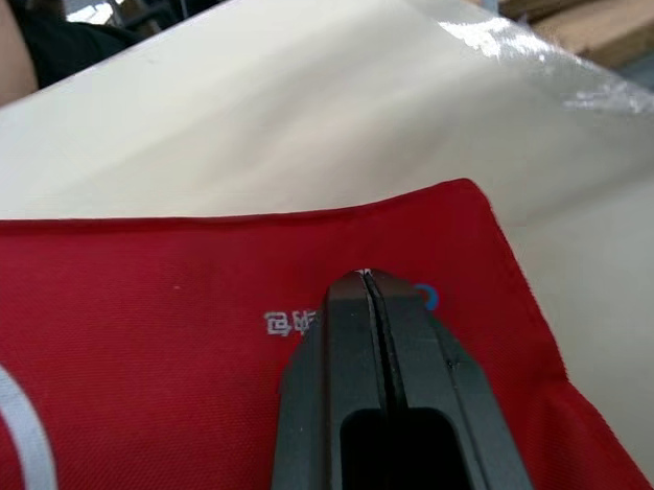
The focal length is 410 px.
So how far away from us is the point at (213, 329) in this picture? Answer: Roughly 10.1 cm.
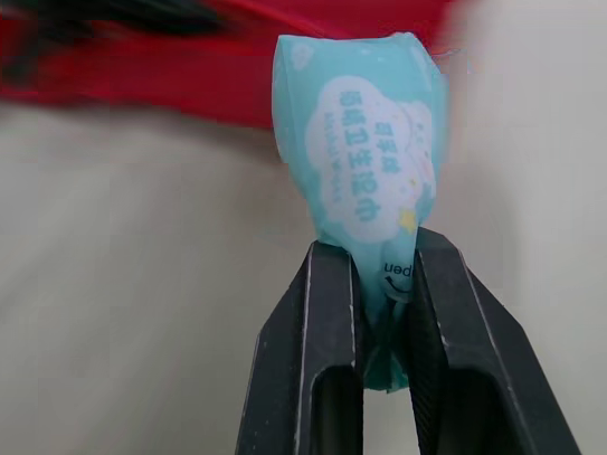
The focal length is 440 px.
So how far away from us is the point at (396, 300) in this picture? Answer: Roughly 7.3 cm.
